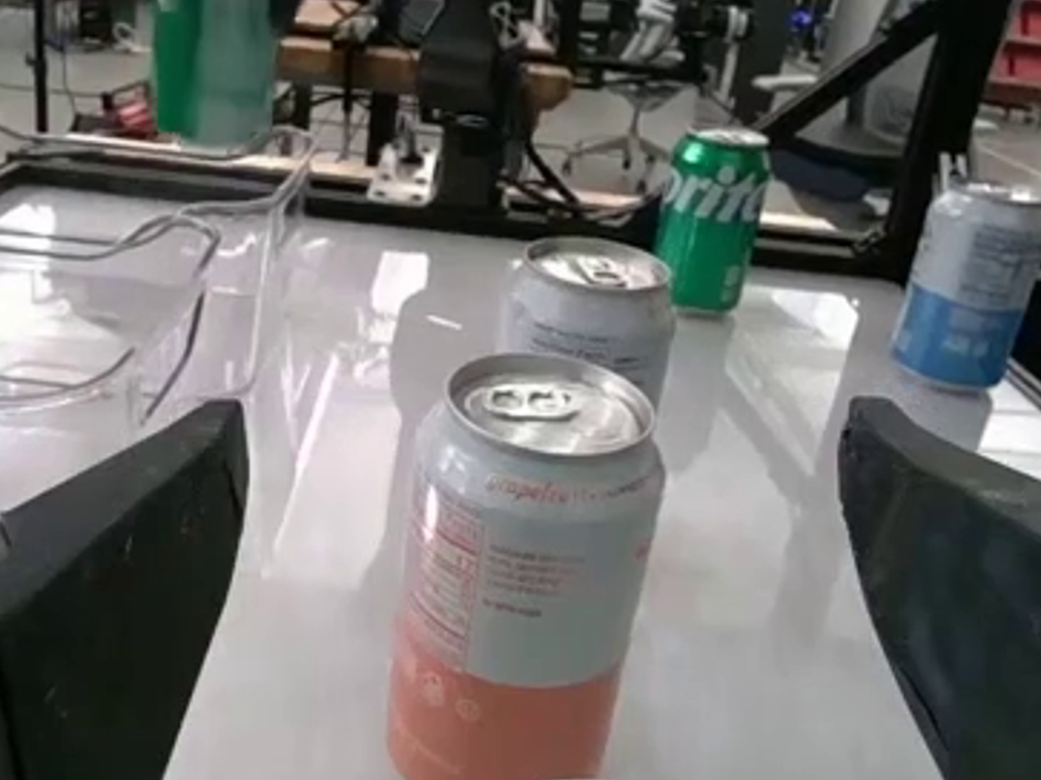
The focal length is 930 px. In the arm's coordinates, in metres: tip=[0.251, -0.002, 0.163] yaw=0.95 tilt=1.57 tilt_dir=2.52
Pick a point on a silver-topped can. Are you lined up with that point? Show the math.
Silver-topped can: pixel (586, 296)
Spot straight below the gripper: below the image
Gap right in the image ~ 0.037 m
Gap up in the image ~ 0.205 m
Image right, in the arm's axes = (cos(yaw), sin(yaw)) = (cos(0.95), sin(0.95)) = (0.582, 0.813)
Image up, in the arm's axes = (-sin(yaw), cos(yaw)) = (-0.813, 0.582)
Move = gap right * image right + gap up * image up = 0.037 * (0.582, 0.813) + 0.205 * (-0.813, 0.582) = (-0.145, 0.149) m
Target = tip + move = (0.251, -0.002) + (-0.145, 0.149) = (0.106, 0.147) m
Length of the move = sqrt((-0.145)**2 + 0.149**2) = 0.208 m
Lined up (within 0.02 m)? 0.208 >= 0.02, so no
